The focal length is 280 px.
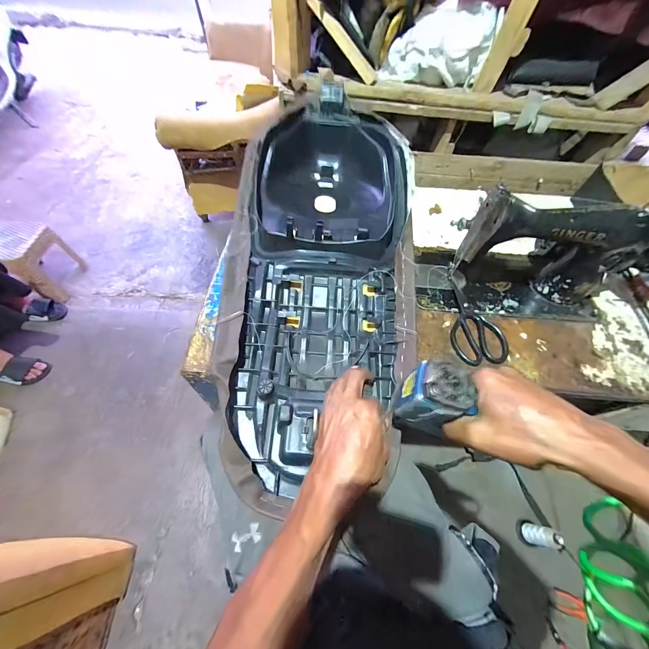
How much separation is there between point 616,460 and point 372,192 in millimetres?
514

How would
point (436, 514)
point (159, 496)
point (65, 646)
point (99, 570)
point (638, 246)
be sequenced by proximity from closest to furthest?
point (436, 514)
point (638, 246)
point (65, 646)
point (99, 570)
point (159, 496)

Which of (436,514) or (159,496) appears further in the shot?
(159,496)

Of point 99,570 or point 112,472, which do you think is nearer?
point 99,570

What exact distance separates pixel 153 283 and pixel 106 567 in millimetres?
1278

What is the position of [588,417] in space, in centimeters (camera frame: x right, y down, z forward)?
(22.7, 7.9, 23.9)

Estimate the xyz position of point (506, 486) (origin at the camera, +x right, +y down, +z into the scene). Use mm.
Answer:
(658, 583, 1007)

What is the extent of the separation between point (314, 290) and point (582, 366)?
48.8cm

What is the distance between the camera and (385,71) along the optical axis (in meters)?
0.761

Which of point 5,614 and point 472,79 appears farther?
point 472,79

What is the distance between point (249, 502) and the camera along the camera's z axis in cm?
31.2

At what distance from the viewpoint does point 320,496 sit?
0.866ft

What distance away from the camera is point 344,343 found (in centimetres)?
44.4

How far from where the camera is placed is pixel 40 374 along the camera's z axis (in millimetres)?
1070

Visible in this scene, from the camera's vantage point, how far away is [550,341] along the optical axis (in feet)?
1.686

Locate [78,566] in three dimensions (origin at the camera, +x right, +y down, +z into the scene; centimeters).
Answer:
(-58.1, 57.2, 65.9)

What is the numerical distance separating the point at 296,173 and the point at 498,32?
23.83 inches

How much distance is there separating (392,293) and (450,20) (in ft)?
2.407

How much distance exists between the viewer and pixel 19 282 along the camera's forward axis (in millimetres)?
1323

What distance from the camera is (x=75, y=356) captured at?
1.141m

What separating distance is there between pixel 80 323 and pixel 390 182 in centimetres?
140.2

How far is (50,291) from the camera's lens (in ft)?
4.686

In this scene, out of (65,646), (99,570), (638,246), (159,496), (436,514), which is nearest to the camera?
(436,514)
